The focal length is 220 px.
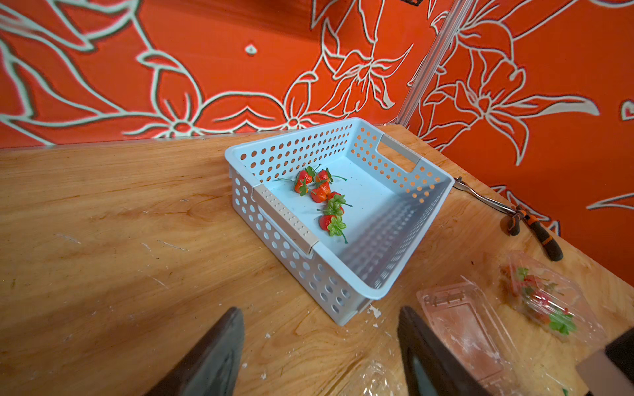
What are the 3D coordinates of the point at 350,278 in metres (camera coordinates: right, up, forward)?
(0.024, -0.063, 0.173)

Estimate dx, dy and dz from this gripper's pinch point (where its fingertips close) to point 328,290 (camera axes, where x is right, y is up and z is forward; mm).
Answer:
(8, -38, 116)

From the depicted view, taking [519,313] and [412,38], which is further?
[412,38]

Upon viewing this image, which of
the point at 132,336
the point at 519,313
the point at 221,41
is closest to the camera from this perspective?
the point at 132,336

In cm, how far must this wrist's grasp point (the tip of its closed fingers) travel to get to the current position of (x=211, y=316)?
15.4

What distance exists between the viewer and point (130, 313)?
0.186m

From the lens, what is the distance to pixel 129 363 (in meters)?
0.165

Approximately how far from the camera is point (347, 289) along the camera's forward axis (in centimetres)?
18.7

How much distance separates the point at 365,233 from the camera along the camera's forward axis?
0.331 m

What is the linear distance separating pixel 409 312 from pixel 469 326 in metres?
0.258

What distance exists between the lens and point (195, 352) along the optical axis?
6.9 centimetres

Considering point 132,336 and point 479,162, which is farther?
point 479,162

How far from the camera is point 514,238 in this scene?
17.41 inches

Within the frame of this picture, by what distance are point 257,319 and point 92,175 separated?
0.261 m

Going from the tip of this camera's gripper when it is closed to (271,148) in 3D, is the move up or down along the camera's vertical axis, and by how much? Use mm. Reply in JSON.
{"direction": "up", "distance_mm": 103}

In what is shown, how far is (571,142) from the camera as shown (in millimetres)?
514

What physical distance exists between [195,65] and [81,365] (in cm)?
36.1

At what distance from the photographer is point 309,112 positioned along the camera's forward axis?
21.31 inches

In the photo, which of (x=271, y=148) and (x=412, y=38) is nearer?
(x=271, y=148)

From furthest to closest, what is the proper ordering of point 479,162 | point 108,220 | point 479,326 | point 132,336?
point 479,162 → point 479,326 → point 108,220 → point 132,336

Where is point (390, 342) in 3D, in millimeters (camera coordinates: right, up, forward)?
(72, -146, 229)

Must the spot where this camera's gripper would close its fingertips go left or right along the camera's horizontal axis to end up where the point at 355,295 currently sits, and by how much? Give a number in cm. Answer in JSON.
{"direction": "right", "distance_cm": 2.9}

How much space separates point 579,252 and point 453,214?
299 millimetres

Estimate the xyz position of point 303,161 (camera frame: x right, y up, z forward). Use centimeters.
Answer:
(-2.6, 4.6, 36.3)

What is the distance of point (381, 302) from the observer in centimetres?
25.9

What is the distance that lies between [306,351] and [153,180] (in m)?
0.271

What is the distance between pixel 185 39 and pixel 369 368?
454 mm
